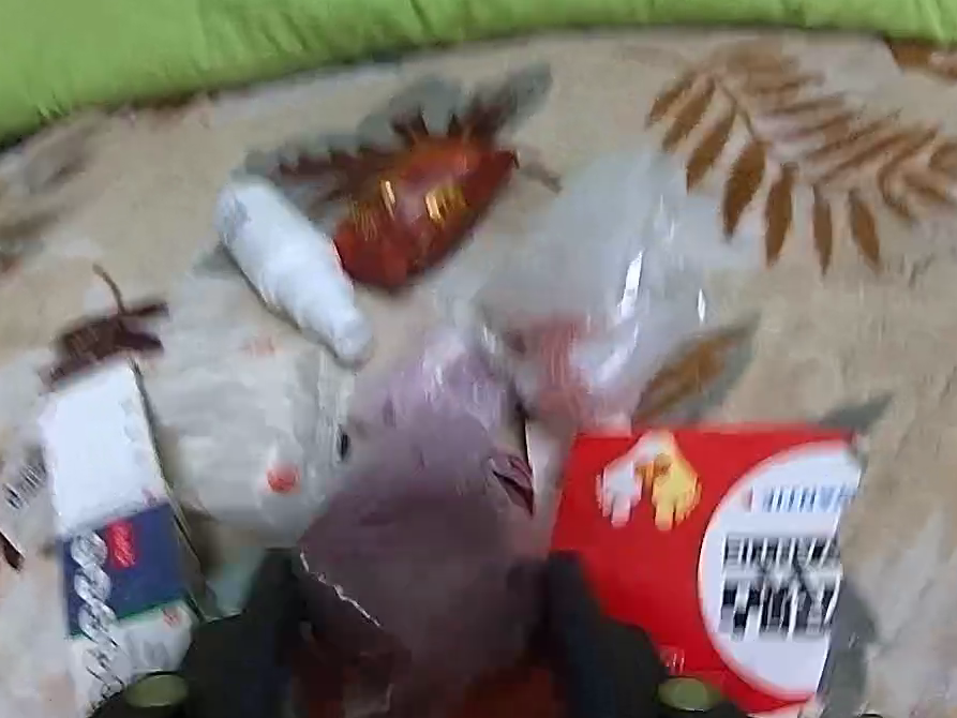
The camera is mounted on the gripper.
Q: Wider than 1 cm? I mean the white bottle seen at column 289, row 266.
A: yes
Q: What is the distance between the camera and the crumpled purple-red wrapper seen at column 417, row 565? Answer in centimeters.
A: about 10 cm
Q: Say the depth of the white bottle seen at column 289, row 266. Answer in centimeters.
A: about 21 cm
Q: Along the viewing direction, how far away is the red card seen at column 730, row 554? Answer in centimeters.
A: about 12 cm
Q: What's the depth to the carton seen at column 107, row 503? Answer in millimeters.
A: about 154 mm
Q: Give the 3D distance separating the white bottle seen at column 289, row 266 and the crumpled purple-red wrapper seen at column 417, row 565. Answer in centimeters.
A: about 13 cm
